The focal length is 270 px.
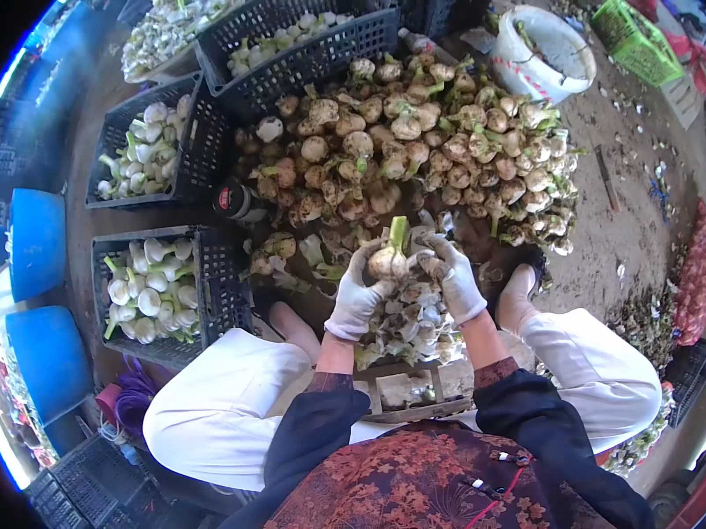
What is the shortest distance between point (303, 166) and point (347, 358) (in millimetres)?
404

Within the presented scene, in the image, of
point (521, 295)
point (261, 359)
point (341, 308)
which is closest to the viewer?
point (341, 308)

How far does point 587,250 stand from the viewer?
58.7cm

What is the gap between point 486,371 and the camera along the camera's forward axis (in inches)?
13.12

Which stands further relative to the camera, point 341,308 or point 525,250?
point 525,250

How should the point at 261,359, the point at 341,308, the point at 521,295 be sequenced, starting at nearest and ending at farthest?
the point at 341,308 < the point at 261,359 < the point at 521,295

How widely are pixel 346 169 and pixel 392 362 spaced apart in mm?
466

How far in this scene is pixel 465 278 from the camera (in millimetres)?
358

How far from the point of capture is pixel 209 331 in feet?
1.58

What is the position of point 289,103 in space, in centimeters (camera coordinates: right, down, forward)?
(-15.6, -37.6, 54.8)

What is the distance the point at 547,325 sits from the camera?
42.4 centimetres

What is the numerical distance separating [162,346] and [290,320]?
372mm

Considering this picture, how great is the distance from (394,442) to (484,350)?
0.18 m

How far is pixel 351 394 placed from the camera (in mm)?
365

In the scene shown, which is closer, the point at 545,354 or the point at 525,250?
the point at 545,354

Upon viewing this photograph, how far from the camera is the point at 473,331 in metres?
0.36

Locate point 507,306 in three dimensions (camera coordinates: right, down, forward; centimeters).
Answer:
(34.3, 9.4, 53.5)

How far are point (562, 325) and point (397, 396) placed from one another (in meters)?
0.46

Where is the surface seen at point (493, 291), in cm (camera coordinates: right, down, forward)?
(34.4, 6.7, 60.7)

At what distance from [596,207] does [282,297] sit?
96.5 centimetres

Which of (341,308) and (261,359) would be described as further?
(261,359)

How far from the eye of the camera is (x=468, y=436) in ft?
0.82

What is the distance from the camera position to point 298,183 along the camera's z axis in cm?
58.3
